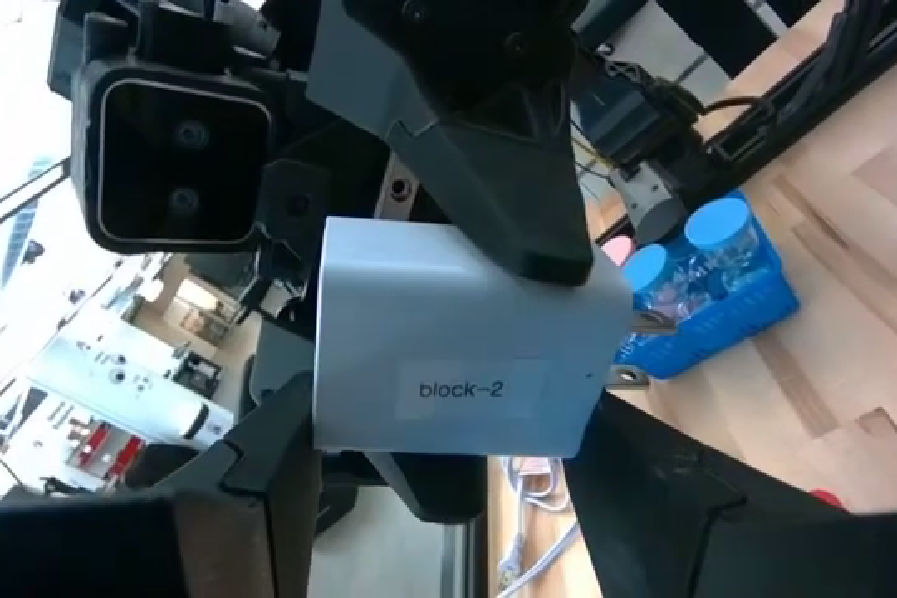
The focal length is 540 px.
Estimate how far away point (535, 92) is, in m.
0.128
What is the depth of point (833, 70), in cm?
48.1
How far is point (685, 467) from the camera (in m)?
0.069
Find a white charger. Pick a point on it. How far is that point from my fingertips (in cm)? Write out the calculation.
Where the fingertips would meet: pixel (461, 398), depth ≈ 11.0 cm
White charger: pixel (464, 349), depth ≈ 8.0 cm
Forward = object depth - fingertip depth = 8.0 - 11.0 = -3.0 cm
Right of the fingertips ≈ -0.2 cm
Down from the fingertips ≈ -1.2 cm
Straight-line distance = √(forward² + right² + down²) = √((-3.0)² + (-0.2)² + (-1.2)²) = 3.2 cm
